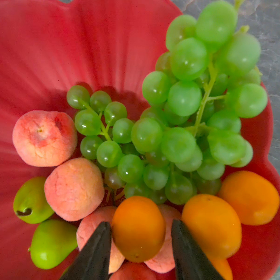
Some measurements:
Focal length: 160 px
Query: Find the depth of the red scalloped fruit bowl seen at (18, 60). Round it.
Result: 4 inches
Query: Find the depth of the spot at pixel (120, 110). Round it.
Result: 5 inches
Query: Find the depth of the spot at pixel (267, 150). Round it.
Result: 4 inches
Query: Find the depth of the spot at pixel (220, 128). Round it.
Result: 4 inches
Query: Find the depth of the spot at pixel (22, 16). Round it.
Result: 4 inches
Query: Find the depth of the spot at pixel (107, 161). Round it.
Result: 4 inches
